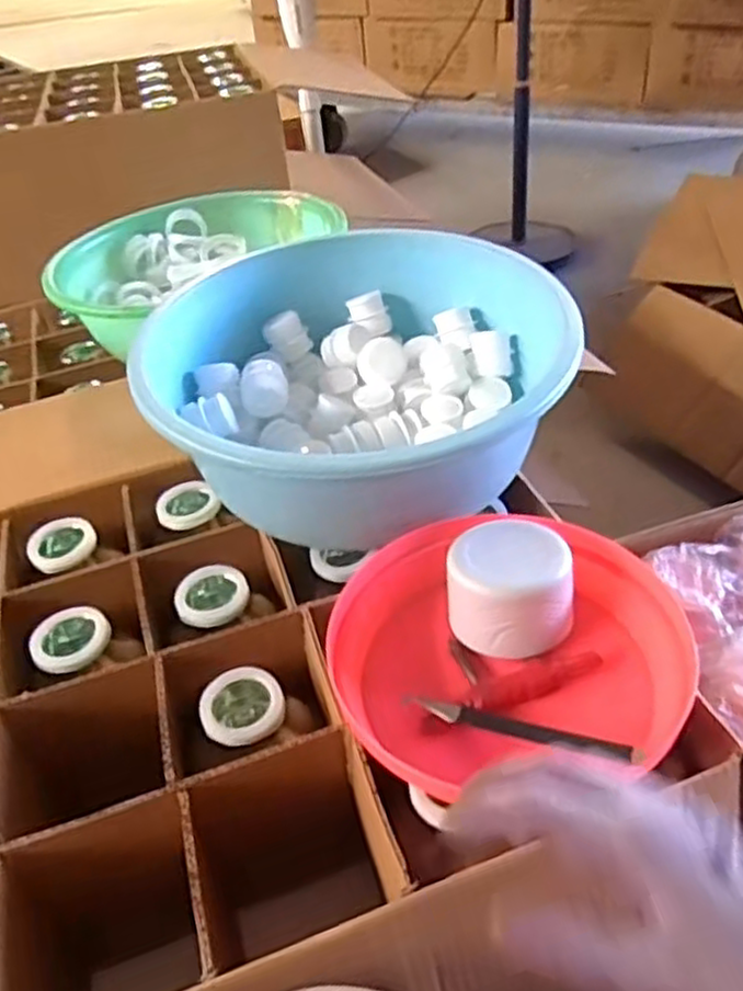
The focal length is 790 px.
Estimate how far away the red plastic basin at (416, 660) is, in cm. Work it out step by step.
Edges: (327, 658), (698, 658)
Actual size ~ 24.8 cm
Size in pixels = 698 - 327 = 371 px
Depth = focal length * actual size / size in pixels = 790 * 24.8 / 371 = 52.8 cm
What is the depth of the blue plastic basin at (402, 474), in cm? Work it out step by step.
Edges: (126, 366), (580, 366)
Actual size ~ 41.8 cm
Size in pixels = 580 - 126 = 454 px
Depth = focal length * actual size / size in pixels = 790 * 41.8 / 454 = 72.7 cm
